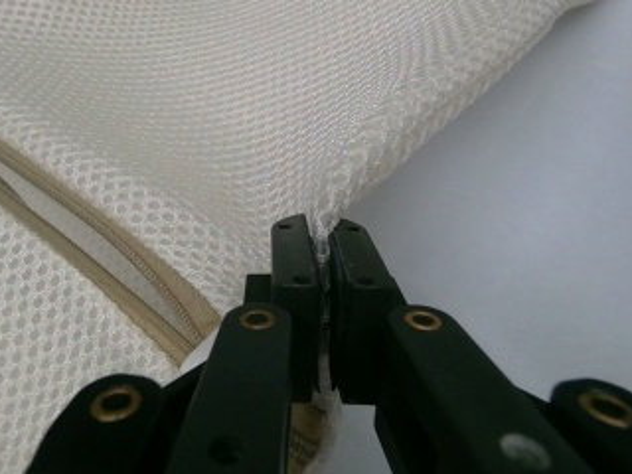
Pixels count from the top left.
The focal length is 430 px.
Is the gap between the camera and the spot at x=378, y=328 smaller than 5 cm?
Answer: nope
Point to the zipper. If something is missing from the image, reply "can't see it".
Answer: x=105, y=267
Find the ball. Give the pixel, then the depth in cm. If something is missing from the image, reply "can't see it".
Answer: can't see it
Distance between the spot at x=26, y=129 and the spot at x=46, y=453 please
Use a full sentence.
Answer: Measured point to point, the spot at x=26, y=129 and the spot at x=46, y=453 are 10.8 cm apart.
